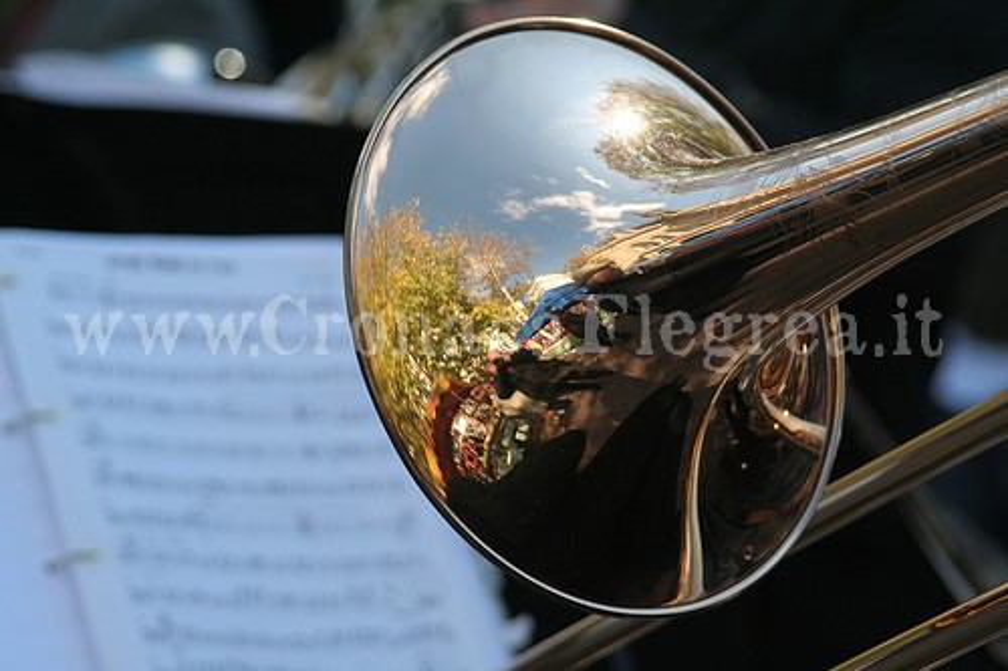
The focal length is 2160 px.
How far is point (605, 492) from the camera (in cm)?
73.9
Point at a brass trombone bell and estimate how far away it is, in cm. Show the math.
Location: (632, 303)
Endpoints: (384, 418), (1000, 127)
Span in the image = √((1000 − 384)² + (418 − 127)²) = 681 px
True span ≈ 23.0 cm
Distance from the camera = focal length × true span / span in the image = 2160 × 23.0 / 681 = 73.0 cm
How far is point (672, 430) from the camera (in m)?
0.743
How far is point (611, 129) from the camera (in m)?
0.749
